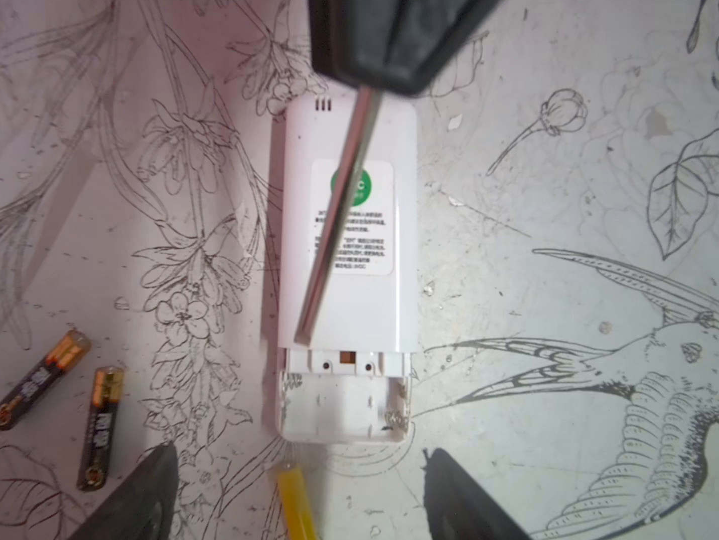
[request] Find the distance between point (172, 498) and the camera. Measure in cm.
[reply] Around 8.5 centimetres
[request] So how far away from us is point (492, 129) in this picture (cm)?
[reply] Around 16.6 centimetres
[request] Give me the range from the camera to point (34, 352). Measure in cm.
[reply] Around 11.9 centimetres
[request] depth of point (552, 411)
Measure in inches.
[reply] Around 6.2 inches
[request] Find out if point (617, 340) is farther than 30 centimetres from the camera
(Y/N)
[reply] N
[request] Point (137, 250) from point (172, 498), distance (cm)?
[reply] Around 9.2 centimetres
